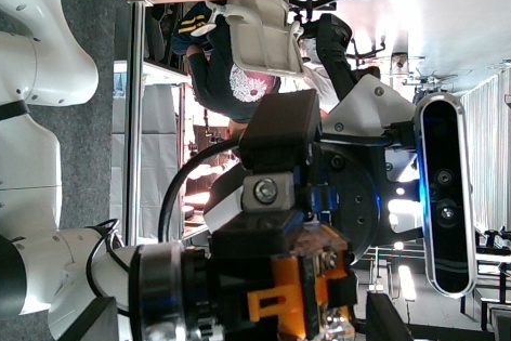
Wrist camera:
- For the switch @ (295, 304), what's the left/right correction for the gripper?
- 2 cm right.
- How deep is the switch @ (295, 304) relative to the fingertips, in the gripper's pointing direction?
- 2 cm.
